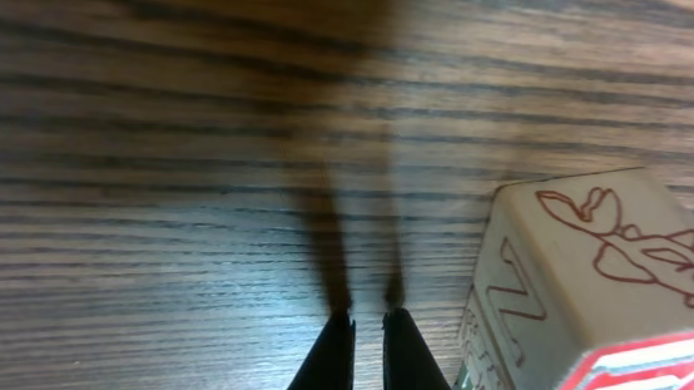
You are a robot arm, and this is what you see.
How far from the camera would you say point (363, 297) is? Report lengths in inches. 3.6 inches
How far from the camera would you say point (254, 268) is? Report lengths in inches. 3.1 inches
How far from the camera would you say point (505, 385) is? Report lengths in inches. 3.1 inches
